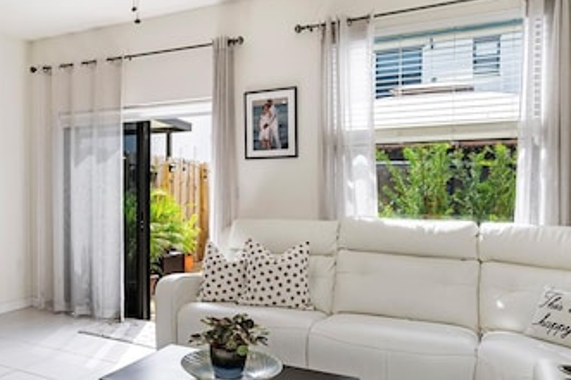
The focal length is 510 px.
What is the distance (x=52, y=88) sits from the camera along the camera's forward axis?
481cm

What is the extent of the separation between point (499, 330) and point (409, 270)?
558 mm

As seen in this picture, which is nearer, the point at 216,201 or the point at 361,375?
the point at 361,375

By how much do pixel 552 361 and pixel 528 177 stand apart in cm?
142

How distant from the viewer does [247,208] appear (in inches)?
164

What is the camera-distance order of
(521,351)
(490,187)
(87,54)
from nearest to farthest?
(521,351) → (490,187) → (87,54)

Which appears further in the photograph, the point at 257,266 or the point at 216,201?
the point at 216,201

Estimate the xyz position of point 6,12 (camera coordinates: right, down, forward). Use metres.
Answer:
(-2.43, -1.55, 4.12)

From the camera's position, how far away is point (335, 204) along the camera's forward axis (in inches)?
149

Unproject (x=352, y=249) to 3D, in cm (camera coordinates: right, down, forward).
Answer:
(42, 39, 348)

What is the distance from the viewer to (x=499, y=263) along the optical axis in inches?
126

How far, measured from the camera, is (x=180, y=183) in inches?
249

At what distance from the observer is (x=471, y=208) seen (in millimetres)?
3723

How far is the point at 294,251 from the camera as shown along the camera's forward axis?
3.42 m

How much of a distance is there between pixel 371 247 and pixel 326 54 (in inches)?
56.9

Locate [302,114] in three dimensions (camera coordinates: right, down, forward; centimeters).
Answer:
(11, -58, 402)

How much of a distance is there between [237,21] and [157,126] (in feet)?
6.02

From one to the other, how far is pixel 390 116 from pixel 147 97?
212 centimetres

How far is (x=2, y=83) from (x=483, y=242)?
442cm

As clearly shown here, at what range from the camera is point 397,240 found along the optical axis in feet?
11.1

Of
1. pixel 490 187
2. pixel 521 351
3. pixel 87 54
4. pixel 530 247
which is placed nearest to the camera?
pixel 521 351

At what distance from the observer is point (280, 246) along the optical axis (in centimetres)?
362

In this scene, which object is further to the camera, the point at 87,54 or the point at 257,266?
the point at 87,54
